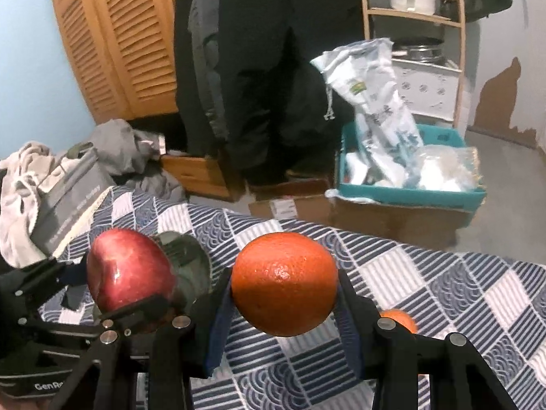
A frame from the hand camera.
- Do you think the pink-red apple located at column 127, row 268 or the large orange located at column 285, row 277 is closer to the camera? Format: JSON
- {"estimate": "large orange"}
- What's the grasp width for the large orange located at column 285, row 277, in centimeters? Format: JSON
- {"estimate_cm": 4.5}
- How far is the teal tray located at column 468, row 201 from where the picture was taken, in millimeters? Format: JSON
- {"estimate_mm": 444}
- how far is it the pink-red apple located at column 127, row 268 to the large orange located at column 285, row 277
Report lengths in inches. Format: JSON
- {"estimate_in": 4.2}
